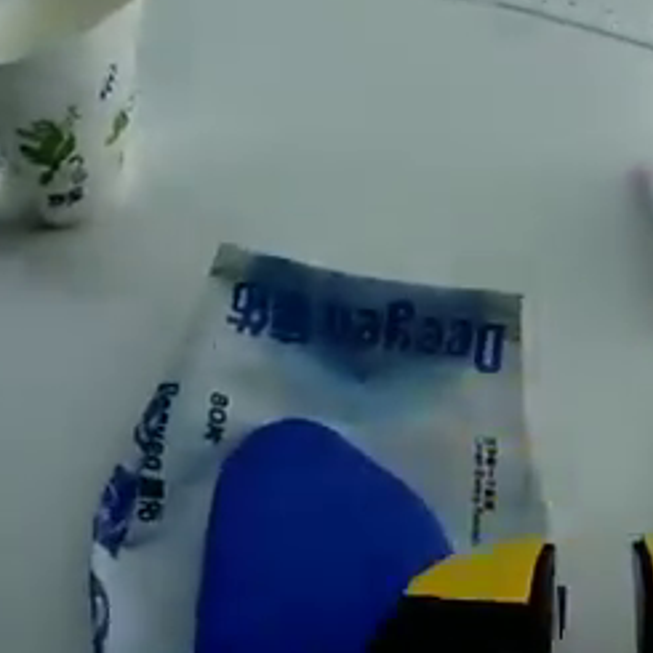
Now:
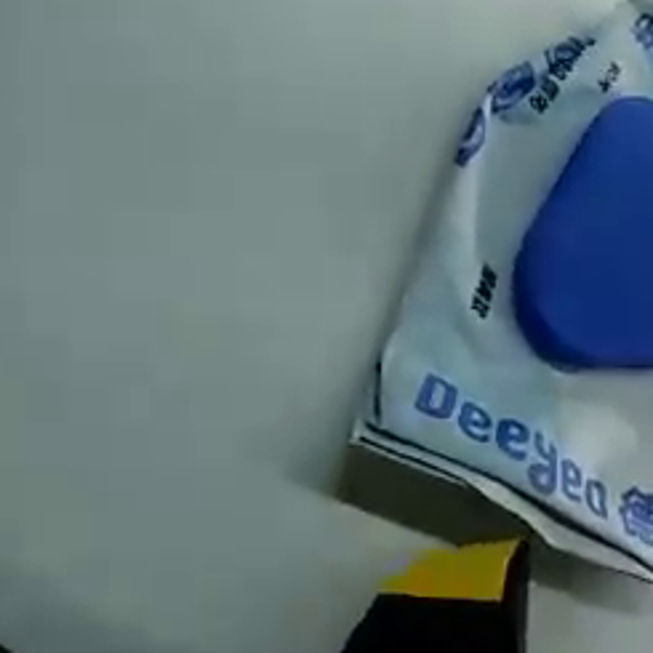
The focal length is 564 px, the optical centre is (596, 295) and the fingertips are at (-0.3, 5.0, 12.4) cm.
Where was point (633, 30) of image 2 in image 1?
[231, 319]
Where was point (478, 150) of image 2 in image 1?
[109, 627]
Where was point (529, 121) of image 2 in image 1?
[150, 537]
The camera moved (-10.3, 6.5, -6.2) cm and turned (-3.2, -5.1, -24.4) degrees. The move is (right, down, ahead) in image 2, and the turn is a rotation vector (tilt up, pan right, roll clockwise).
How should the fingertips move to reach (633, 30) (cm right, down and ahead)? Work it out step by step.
In image 1: (231, 319)
Lens distortion: too large to triangulate
Depth by eye ~ 21.2 cm
Right of the camera ~ 1.5 cm
Down from the camera ~ -10.8 cm
Offset = (right, down, depth) - fingertips = (1.5, -10.8, 21.2) - (-0.3, 5.0, 12.4) = (1.8, -15.8, 8.8) cm
Would the fingertips close on that exact spot? no
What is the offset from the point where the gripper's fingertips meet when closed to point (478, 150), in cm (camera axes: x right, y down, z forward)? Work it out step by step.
In image 1: (109, 627)
Lens distortion: too large to triangulate
Depth by eye ~ 16.3 cm
Right of the camera = (x - centre x) * depth / focal length = (478 - 596) * 16.3 / 564 = -3.4 cm
Down from the camera = (y - centre y) * depth / focal length = (150 - 295) * 16.3 / 564 = -4.2 cm
Offset = (right, down, depth) - fingertips = (-3.4, -4.2, 16.3) - (-0.3, 5.0, 12.4) = (-3.1, -9.2, 3.9) cm
Would the fingertips close on that exact spot? no
